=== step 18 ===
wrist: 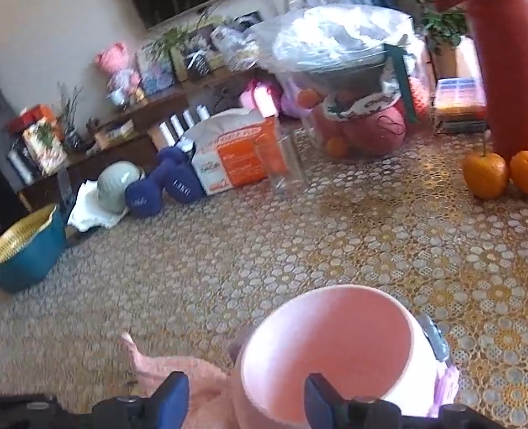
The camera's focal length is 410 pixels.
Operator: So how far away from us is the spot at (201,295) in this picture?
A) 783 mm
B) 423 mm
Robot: B)
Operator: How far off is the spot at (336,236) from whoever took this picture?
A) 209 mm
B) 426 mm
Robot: B)
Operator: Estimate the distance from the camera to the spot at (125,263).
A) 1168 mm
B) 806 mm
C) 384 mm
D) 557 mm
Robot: D)
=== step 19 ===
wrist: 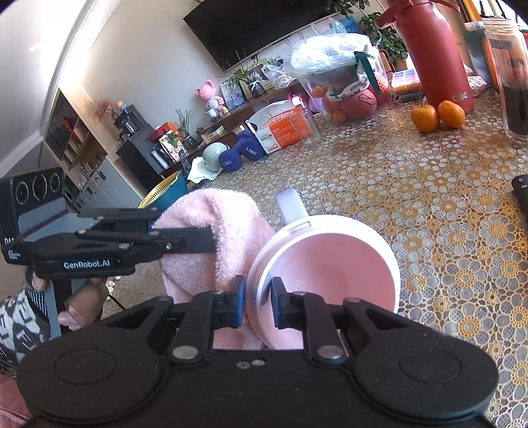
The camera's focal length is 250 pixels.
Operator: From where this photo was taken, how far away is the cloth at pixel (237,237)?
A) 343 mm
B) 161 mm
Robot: B)
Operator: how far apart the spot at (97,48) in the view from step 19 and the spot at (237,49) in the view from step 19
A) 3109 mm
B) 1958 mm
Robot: B)
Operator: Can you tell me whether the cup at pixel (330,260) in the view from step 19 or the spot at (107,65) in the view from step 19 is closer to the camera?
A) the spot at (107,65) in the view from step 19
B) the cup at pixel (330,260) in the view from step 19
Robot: B)
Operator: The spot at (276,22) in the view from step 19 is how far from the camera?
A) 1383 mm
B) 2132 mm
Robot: A)
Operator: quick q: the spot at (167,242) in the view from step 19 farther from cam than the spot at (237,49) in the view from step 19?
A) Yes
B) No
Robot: B)
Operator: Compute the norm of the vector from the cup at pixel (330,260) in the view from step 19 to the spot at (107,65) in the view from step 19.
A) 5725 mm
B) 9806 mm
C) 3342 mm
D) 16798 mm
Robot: C)
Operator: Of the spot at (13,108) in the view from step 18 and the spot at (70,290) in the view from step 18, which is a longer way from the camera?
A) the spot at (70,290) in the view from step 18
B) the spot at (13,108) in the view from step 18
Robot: B)
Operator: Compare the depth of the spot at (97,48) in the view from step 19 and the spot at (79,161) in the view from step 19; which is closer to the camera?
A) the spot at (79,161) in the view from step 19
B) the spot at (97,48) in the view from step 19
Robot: B)
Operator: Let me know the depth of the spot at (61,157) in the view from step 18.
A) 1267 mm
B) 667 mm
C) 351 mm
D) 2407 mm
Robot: D)
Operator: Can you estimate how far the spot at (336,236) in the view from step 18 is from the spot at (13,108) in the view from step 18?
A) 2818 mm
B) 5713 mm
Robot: A)
